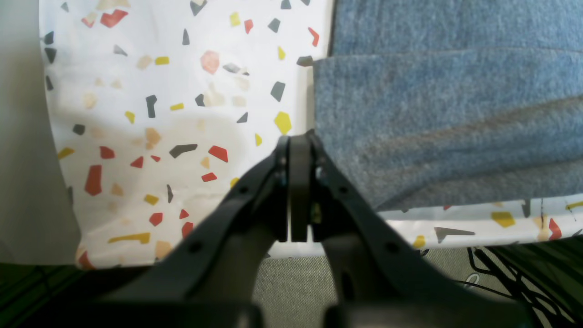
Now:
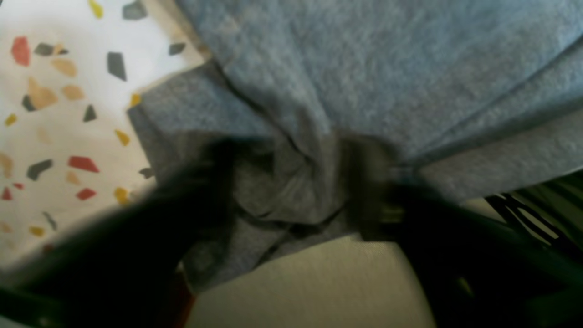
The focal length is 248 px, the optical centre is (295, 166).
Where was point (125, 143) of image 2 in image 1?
[258, 144]
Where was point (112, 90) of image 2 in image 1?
[267, 106]
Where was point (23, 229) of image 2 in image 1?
[139, 195]
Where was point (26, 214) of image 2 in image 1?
[151, 183]
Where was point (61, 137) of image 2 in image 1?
[213, 130]
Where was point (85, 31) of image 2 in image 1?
[267, 65]
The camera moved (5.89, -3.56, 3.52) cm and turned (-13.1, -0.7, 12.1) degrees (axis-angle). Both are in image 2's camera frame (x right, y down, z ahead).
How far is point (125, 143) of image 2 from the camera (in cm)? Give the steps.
Match in image 1: (258, 144)
Lens distortion: small
Corrected for the turn = (258, 144) rotated by (13.1, 0.7, -12.1) degrees = (249, 94)
Disparity in x = 249 − 125 = 124 px
Pixels from centre = 249 − 295 = -46 px
Depth = (focal length × move right − pixels from centre × move ahead) ÷ disparity = (248 × 5.89 − (-46) × 3.52) ÷ 124 = (1460.72 − (-161.92)) ÷ 124 = 1622.64 ÷ 124 = 13.1 cm
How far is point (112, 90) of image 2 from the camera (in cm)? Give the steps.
Match in image 1: (267, 106)
Lens distortion: small
Corrected for the turn = (267, 106) rotated by (13.1, 0.7, -12.1) degrees = (249, 50)
Disparity in x = 249 − 112 = 137 px
Pixels from centre = 249 − 295 = -46 px
Depth = (focal length × move right − pixels from centre × move ahead) ÷ disparity = (248 × 5.89 − (-46) × 3.52) ÷ 137 = (1460.72 − (-161.92)) ÷ 137 = 1622.64 ÷ 137 = 11.8 cm
